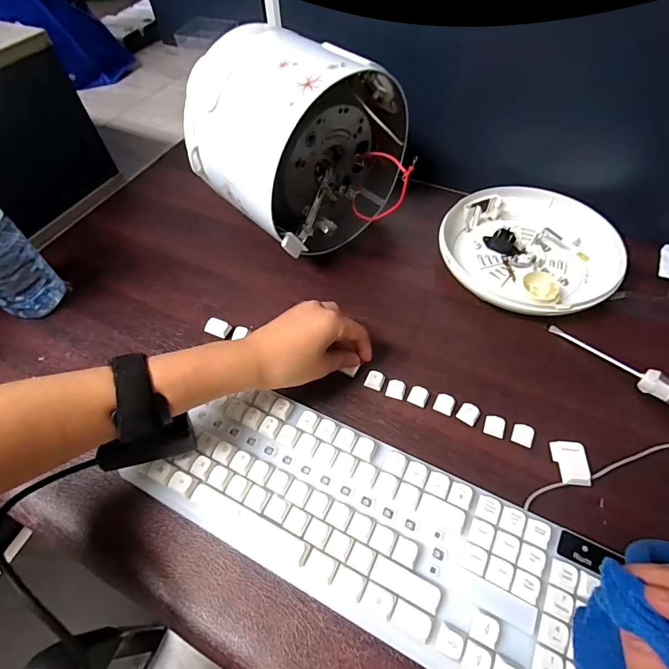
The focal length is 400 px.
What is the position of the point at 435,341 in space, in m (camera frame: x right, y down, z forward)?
(0.112, 0.008, 0.443)

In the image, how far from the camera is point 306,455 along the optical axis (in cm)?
35.1

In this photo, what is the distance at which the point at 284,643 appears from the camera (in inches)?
11.46

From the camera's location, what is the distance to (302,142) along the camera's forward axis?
0.41m

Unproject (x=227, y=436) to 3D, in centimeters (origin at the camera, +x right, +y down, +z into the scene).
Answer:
(-9.8, 9.3, 36.7)

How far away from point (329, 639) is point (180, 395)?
209mm

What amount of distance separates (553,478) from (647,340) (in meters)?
0.21

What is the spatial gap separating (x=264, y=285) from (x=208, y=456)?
222 mm

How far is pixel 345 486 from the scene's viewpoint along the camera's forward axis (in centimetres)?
33.9

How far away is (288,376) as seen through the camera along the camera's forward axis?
0.33 m

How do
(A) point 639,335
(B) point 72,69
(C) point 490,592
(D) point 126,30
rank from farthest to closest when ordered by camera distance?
(D) point 126,30, (B) point 72,69, (A) point 639,335, (C) point 490,592

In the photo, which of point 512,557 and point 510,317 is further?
point 510,317

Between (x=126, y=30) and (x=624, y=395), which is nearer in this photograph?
(x=624, y=395)

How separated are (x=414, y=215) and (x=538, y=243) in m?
0.17

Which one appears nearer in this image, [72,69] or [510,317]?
[510,317]

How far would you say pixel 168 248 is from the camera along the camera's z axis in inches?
21.80

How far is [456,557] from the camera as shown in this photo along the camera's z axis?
0.30 meters

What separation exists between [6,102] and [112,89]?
0.48 meters

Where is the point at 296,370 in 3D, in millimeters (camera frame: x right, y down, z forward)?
(-31, 30, 335)

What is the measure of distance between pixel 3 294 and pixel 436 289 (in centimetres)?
50.9

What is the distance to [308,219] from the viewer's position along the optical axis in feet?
1.50

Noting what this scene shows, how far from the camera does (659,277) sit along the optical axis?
1.596 ft

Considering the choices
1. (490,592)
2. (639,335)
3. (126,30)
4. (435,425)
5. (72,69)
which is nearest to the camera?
(490,592)
